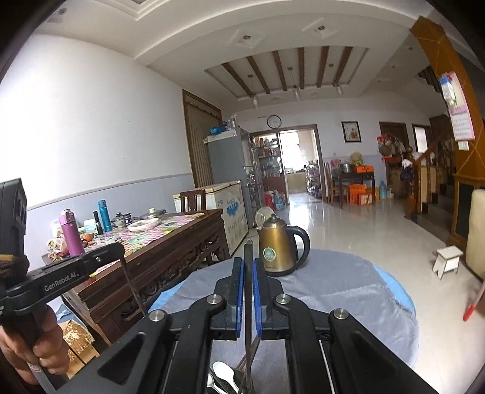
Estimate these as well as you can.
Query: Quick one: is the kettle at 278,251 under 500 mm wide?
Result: Yes.
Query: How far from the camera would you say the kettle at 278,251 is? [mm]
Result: 675 mm.
